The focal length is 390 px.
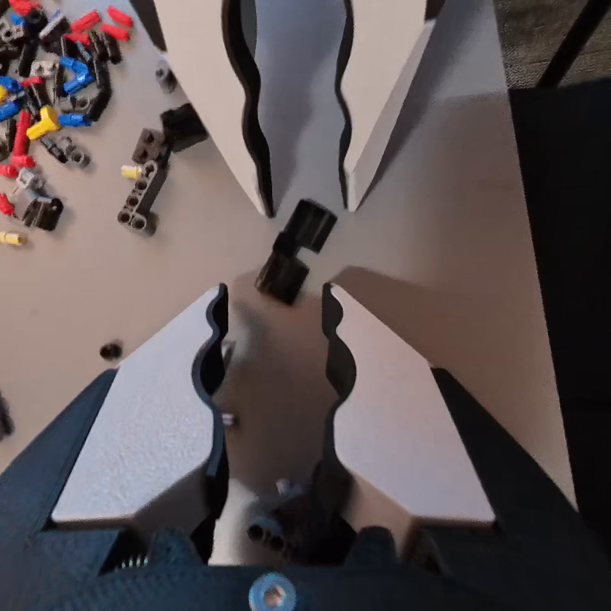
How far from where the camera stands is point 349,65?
4.52 inches

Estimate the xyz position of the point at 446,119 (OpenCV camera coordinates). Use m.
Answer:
(0.056, -0.074, 0.167)

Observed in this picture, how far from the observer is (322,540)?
13.3cm

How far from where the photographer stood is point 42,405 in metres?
0.16

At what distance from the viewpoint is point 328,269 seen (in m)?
0.16

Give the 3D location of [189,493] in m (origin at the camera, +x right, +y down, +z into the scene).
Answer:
(-0.021, 0.033, 0.065)

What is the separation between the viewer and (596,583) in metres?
0.06

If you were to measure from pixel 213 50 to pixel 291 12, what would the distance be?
3.83 inches

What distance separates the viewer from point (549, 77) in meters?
0.66

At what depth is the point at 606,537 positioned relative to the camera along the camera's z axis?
0.628 feet

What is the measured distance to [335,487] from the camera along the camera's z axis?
71 millimetres

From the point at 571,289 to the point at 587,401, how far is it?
2.36 inches

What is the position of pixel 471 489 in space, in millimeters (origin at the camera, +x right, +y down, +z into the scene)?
(28, 32, 67)

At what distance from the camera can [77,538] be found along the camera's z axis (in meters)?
0.05
